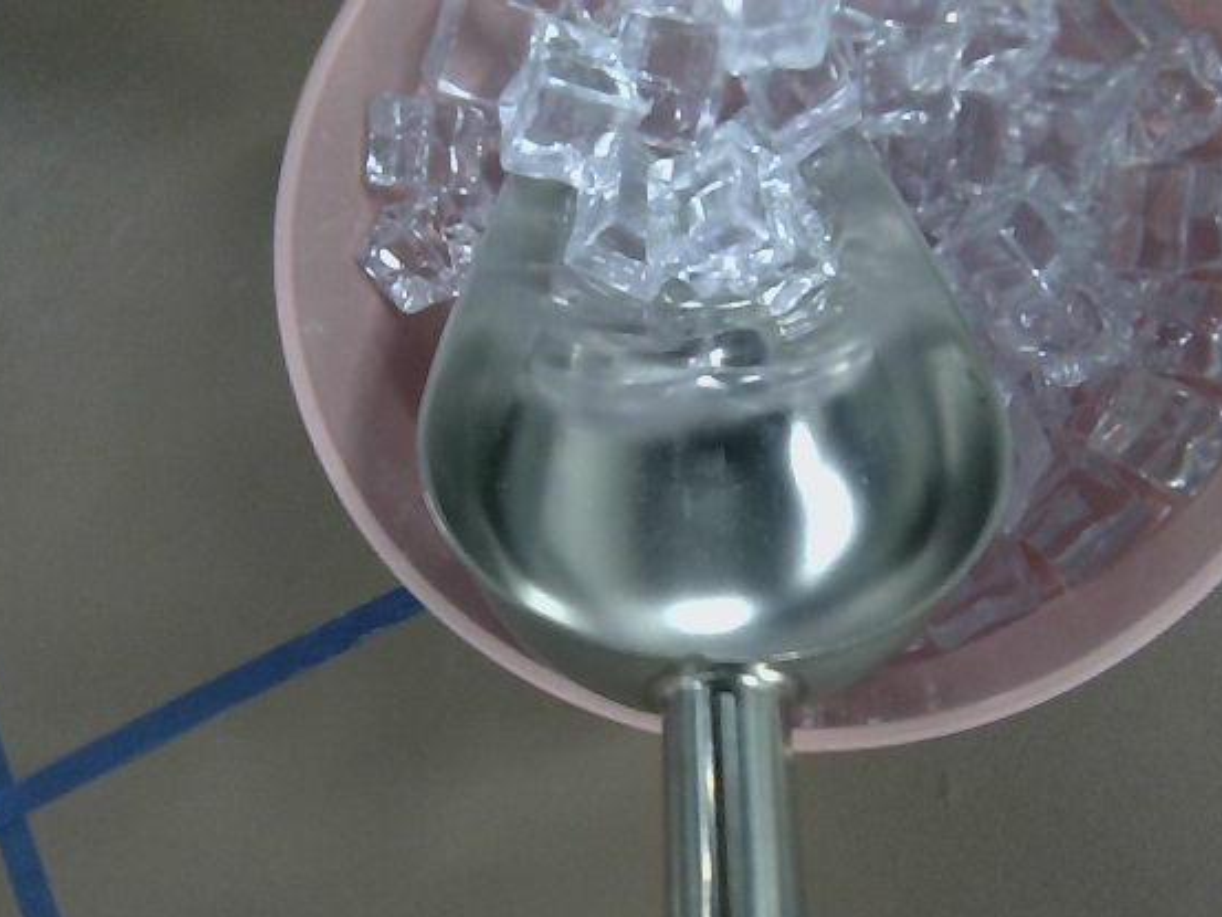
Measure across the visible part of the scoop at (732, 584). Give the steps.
True size ~ 7.3 cm
Edge pixels: (554, 663), (1007, 464)
Apparent size = sqrt((1007 - 554)**2 + (663 - 464)**2) = 495 px
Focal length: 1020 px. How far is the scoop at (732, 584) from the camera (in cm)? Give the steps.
Distance from the camera = focal length * true size / apparent size = 1020 * 7.3 / 495 = 15.0 cm
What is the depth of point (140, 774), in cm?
28.3
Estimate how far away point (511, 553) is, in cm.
14.4
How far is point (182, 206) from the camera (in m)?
0.31
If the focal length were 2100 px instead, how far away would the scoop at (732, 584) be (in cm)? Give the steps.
Distance from the camera = focal length * true size / apparent size = 2100 * 7.3 / 495 = 31.0 cm
